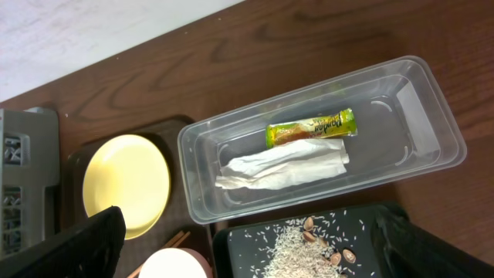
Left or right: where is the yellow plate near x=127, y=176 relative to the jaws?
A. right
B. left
B
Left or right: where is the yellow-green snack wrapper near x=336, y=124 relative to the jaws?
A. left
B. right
B
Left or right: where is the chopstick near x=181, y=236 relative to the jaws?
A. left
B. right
A
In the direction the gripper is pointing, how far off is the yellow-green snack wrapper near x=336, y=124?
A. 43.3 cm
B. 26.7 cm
B
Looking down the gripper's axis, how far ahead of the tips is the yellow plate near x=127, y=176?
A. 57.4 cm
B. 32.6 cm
B
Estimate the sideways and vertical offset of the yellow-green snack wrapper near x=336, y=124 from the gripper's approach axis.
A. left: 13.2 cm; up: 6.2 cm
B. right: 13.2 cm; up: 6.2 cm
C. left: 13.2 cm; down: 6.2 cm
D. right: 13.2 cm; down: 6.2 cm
D
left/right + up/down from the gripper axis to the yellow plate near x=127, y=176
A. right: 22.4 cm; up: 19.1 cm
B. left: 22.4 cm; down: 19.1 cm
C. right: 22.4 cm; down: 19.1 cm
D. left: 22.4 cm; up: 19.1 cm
B
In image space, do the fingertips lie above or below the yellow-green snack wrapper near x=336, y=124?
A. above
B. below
B
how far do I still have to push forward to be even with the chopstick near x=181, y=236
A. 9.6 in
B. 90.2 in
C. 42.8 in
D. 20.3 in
A
